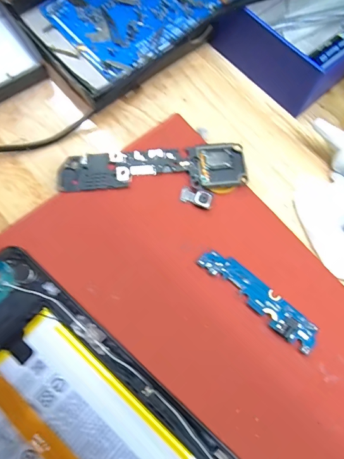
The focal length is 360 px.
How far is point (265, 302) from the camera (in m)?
0.189
